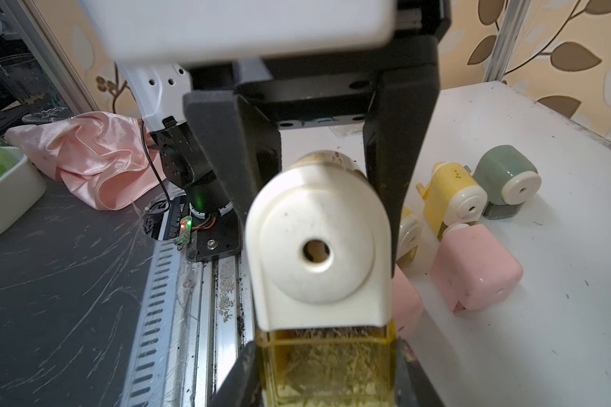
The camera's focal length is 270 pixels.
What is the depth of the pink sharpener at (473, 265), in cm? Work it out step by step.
True size ~ 8.0 cm
Edge pixels: (442, 295), (499, 241)
Size in the image = sqrt((499 - 442)**2 + (295 - 241)**2) = 79 px
Depth = focal length * true size / size in the image = 270 * 8.0 / 79 = 27.3 cm
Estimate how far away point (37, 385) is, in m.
0.267
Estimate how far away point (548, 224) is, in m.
0.382
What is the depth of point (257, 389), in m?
0.087
